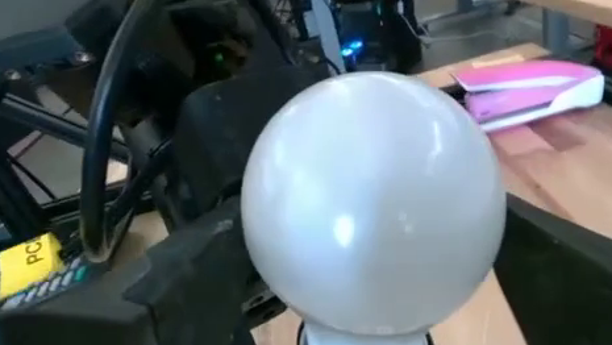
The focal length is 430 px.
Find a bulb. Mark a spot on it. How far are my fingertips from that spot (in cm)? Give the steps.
Where the fingertips would meet: pixel (375, 215), depth ≈ 10.9 cm
Bulb: pixel (375, 192), depth ≈ 7.3 cm
Ahead = object depth - fingertip depth = 7.3 - 10.9 = -3.6 cm
Right of the fingertips ≈ -0.3 cm
Down from the fingertips ≈ -1.0 cm
Straight-line distance = √(ahead² + right² + down²) = √((-3.6)² + (-0.3)² + (-1.0)²) = 3.7 cm
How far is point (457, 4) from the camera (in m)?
3.142
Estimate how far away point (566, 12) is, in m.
0.644
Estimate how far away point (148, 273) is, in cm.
6.6
